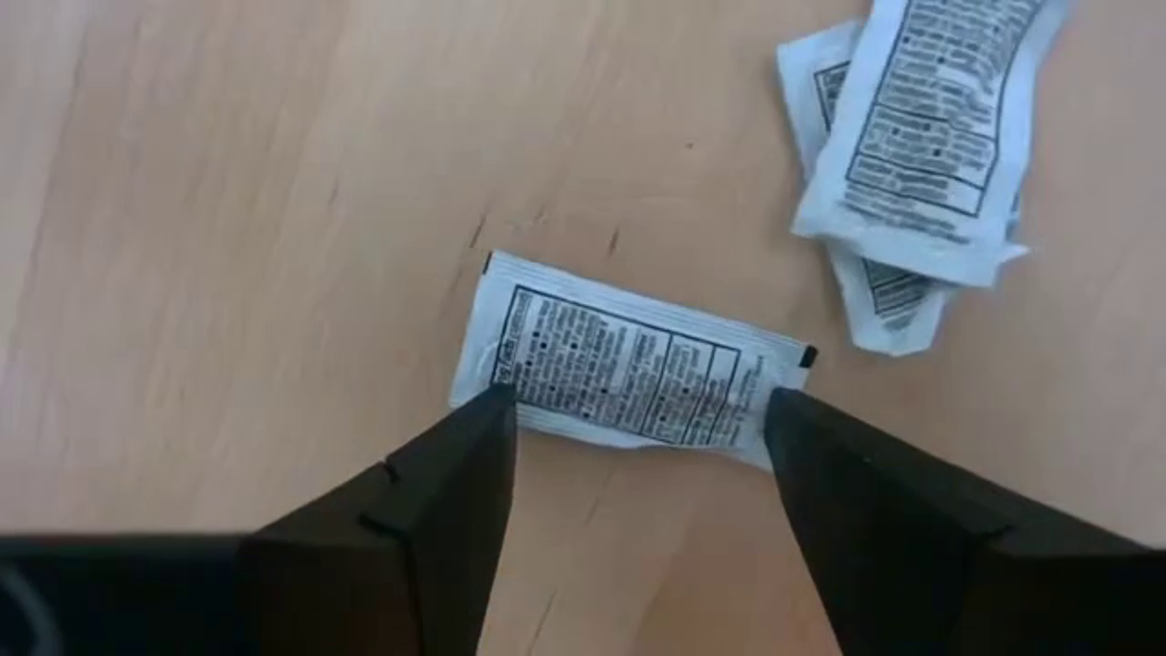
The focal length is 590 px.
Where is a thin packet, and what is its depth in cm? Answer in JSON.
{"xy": [638, 372], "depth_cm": 10.7}
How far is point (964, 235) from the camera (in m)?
0.095
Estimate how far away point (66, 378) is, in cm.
11.8
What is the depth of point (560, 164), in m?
0.104
